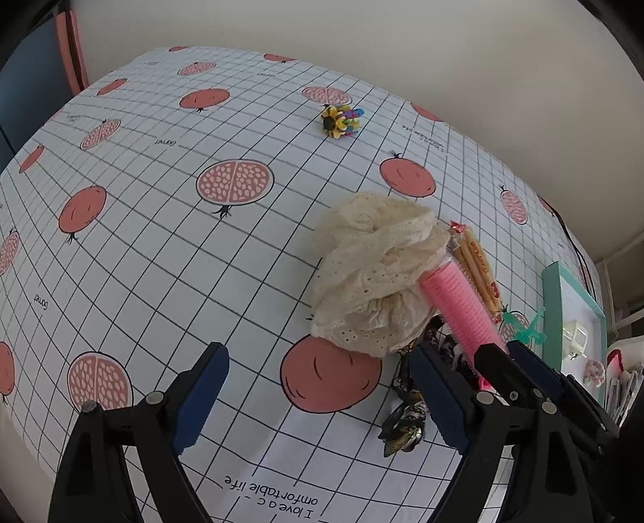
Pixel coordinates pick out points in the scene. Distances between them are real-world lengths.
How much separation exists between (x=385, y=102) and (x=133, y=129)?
37.1 centimetres

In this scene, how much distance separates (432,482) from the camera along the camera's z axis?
13.1 centimetres

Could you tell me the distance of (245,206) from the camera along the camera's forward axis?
8.13 inches

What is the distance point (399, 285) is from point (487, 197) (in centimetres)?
26.7

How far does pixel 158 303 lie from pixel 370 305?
151 mm

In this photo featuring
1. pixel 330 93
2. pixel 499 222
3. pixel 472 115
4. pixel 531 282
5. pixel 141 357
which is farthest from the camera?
pixel 472 115

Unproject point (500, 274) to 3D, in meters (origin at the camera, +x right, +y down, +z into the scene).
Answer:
(0.199, 0.012, 0.234)

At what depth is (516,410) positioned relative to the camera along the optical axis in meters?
0.054

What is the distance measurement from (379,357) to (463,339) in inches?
2.50

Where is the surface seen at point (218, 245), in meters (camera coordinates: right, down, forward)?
(-0.080, -0.013, 0.186)

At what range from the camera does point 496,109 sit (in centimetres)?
34.1

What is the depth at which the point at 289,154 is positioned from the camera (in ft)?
0.799

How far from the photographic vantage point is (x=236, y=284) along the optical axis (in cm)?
17.6

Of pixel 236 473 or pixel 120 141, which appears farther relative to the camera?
pixel 120 141

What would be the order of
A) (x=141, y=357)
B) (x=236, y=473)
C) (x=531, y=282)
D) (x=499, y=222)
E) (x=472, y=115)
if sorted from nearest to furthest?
(x=236, y=473) < (x=141, y=357) < (x=531, y=282) < (x=499, y=222) < (x=472, y=115)

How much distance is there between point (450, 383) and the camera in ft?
0.245

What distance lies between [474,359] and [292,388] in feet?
0.383

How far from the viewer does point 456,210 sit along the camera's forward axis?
0.852 ft

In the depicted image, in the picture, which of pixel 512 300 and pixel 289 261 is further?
pixel 512 300

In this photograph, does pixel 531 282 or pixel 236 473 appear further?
pixel 531 282

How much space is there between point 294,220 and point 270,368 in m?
0.118

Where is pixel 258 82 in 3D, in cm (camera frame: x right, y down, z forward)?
(-9.4, -27.4, 31.0)

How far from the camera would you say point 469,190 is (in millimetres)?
285
